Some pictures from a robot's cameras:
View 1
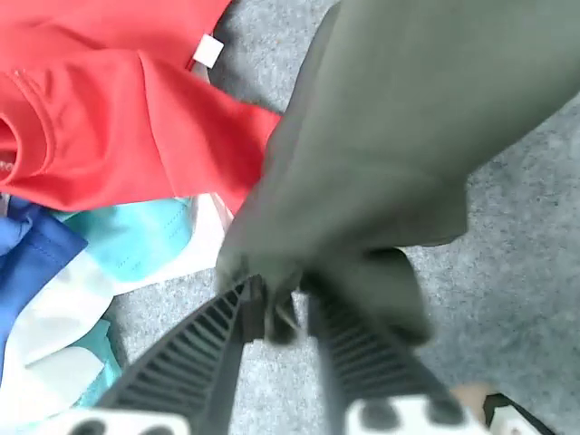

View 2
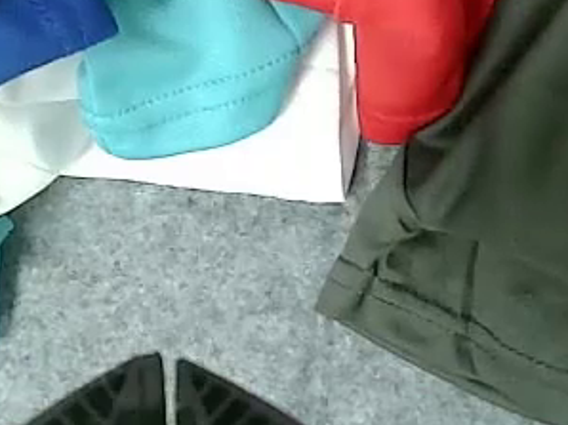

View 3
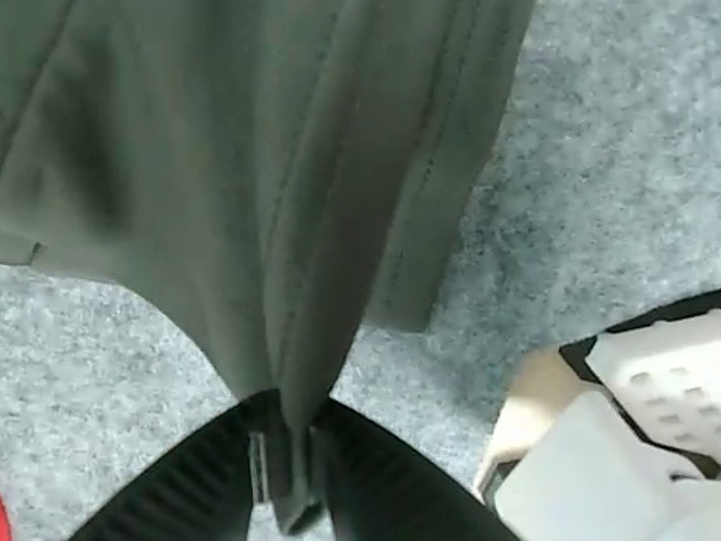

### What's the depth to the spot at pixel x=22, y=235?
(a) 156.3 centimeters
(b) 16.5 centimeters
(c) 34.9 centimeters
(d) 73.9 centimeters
b

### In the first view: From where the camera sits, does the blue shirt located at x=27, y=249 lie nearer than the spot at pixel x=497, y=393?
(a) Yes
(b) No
a

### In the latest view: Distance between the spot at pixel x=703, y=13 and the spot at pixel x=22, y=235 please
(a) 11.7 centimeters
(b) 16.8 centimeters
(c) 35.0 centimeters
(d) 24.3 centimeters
b

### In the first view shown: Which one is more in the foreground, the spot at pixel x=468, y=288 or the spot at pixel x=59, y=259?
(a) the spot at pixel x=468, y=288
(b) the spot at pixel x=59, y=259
b

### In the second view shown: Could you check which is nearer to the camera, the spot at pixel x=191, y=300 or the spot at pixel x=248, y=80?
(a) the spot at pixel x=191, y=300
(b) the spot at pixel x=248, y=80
b

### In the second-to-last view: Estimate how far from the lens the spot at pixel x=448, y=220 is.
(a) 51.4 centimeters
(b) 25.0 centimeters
b

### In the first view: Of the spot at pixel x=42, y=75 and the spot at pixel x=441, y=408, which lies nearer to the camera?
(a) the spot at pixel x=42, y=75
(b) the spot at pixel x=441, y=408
b

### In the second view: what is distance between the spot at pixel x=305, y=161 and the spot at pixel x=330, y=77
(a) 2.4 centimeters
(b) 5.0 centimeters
a

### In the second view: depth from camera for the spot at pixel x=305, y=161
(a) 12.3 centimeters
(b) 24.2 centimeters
b

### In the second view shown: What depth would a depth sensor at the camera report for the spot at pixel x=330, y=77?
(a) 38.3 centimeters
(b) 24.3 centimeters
b

